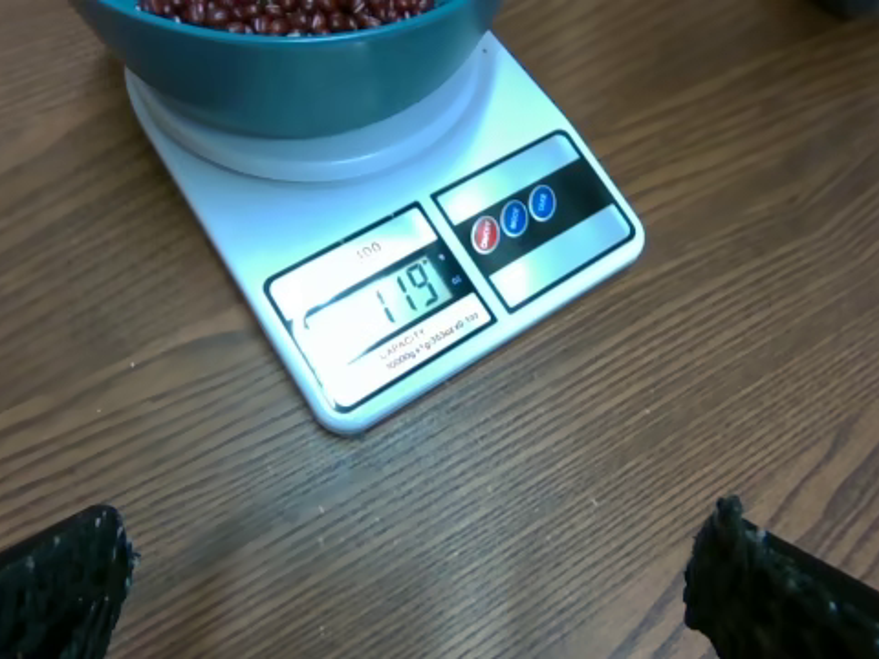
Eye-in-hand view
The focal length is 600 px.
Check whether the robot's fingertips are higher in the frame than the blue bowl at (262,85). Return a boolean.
False
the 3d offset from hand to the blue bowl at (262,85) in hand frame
Left 44 millimeters, up 61 millimeters, forward 108 millimeters
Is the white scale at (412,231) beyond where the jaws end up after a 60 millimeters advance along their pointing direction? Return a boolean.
True
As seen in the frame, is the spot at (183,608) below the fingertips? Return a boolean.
True
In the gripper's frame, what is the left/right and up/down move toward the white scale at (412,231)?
Left 3 millimeters, up 7 millimeters
